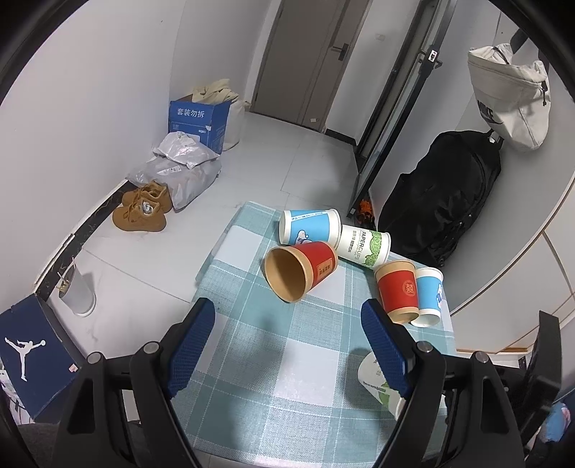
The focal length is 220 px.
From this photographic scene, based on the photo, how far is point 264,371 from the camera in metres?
0.20

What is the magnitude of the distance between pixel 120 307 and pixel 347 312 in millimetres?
658

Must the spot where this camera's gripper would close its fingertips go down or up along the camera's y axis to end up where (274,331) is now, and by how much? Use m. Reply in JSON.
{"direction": "down", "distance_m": 0.062}

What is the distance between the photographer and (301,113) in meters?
1.97

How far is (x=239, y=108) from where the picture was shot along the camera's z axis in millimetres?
1098

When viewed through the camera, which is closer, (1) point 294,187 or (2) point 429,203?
(2) point 429,203

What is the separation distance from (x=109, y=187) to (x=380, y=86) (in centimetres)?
227.7

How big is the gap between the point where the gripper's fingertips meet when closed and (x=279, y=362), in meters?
0.12

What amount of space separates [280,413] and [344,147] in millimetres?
2185

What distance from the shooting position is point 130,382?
5.4 centimetres

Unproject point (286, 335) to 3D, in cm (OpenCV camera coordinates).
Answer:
(0.1, 10.2, 23.6)

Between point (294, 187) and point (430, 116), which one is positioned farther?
point (294, 187)

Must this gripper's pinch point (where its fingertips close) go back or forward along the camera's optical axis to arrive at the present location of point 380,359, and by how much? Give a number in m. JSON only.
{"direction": "back", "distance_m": 0.054}

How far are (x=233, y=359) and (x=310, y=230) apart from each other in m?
0.19

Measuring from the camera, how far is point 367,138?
1.73 metres

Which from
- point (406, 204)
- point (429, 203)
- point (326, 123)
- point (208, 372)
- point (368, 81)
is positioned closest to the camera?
point (208, 372)

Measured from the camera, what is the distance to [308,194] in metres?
1.19

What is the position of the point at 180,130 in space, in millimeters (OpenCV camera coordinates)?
(-544, -589, 940)

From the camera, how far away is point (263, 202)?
3.412ft

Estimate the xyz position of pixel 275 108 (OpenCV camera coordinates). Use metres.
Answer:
(-0.113, -1.405, 1.978)

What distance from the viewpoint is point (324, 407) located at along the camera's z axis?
18.5 centimetres

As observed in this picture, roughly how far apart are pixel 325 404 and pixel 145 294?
2.079ft

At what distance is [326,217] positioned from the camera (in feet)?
1.00

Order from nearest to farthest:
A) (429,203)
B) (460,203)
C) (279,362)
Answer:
(279,362) → (460,203) → (429,203)

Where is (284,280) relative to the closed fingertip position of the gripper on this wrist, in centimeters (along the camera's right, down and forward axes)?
(-0.3, 1.0, 15.0)

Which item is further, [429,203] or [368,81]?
[368,81]

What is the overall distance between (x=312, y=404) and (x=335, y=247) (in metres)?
0.21
